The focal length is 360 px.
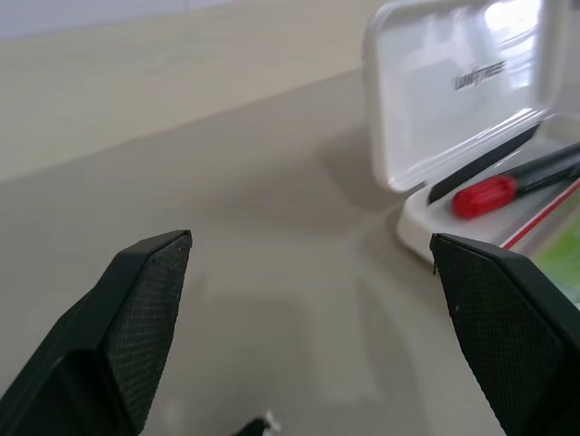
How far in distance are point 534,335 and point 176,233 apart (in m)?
0.084

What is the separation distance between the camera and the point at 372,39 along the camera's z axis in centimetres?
15.9

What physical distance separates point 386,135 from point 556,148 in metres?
0.156

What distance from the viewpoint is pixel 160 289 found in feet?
0.255

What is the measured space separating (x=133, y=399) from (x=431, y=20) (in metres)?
0.196

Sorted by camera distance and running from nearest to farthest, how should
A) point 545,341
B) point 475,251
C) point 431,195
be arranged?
point 545,341
point 475,251
point 431,195

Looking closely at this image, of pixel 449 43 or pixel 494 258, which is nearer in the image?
pixel 494 258

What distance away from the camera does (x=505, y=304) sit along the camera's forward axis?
69 millimetres

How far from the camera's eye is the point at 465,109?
0.204 metres

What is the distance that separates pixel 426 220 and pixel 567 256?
65mm

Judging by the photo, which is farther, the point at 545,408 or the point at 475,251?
the point at 475,251

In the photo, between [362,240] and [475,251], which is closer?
[475,251]

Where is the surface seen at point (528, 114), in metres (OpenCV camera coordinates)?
(0.163, -0.071, 0.242)

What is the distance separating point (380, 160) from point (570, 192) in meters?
0.116

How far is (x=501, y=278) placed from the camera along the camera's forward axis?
71 mm

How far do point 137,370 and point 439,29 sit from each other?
0.645 feet

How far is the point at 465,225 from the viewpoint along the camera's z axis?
18.8 cm

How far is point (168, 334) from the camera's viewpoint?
0.082 metres

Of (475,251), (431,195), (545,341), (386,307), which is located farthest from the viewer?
(431,195)

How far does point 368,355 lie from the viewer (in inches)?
5.39

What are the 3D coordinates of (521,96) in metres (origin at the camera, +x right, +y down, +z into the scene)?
(0.152, -0.080, 0.232)

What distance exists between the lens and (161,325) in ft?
0.253

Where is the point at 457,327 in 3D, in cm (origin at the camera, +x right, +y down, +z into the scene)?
(4.3, 2.8, 9.0)
